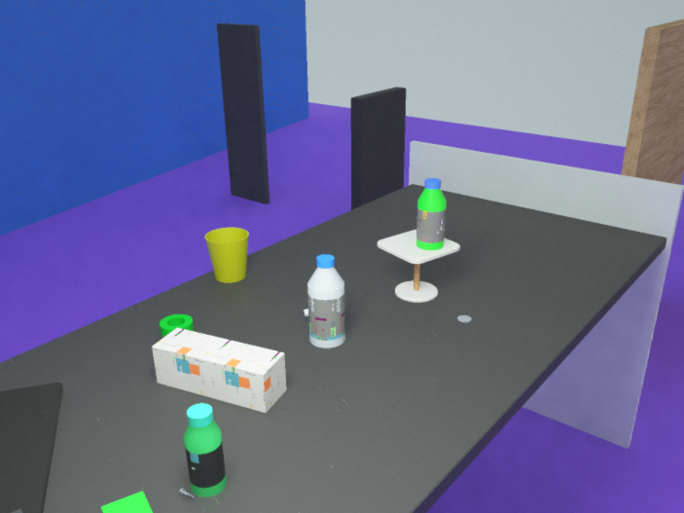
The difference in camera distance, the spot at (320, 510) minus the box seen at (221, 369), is -0.182 m.
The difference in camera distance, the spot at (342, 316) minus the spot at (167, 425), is 0.184 m.
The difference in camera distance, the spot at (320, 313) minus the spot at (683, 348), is -1.197 m.
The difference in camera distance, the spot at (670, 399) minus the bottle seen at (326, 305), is 0.935 m.
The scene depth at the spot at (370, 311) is 1.258 m.
